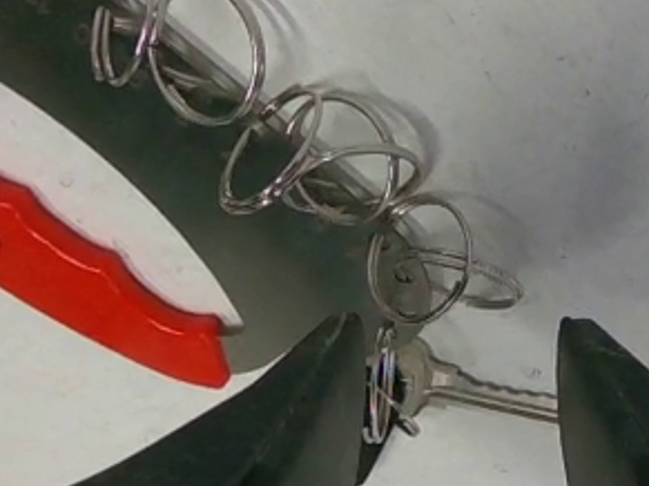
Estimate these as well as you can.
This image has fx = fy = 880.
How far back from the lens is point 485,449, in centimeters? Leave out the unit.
20.0
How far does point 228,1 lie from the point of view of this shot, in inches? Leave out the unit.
5.7
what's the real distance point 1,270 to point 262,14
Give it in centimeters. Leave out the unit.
9.7
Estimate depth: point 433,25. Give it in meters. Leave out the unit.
0.134
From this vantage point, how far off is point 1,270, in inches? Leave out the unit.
8.1
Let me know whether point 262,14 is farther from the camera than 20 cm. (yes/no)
No.
